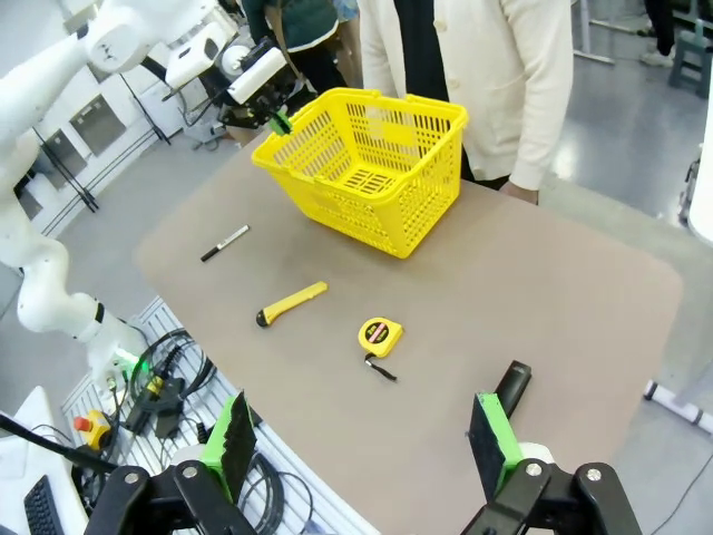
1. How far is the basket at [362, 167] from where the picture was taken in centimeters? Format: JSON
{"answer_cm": 90.9}
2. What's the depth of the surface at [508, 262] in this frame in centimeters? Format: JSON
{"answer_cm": 64.8}
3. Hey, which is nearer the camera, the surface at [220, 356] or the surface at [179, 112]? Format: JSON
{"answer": "surface at [220, 356]"}
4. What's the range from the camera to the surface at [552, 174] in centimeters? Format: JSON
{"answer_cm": 194.4}
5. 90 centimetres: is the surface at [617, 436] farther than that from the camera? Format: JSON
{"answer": false}
